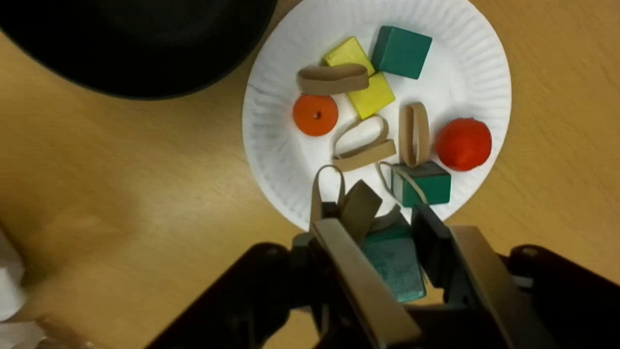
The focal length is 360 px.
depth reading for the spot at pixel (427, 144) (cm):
30.6
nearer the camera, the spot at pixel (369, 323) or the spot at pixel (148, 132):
spot at pixel (369, 323)
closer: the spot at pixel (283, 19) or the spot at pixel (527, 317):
spot at pixel (527, 317)
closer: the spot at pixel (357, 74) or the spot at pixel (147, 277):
spot at pixel (357, 74)
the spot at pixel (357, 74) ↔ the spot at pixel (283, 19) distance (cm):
6.8
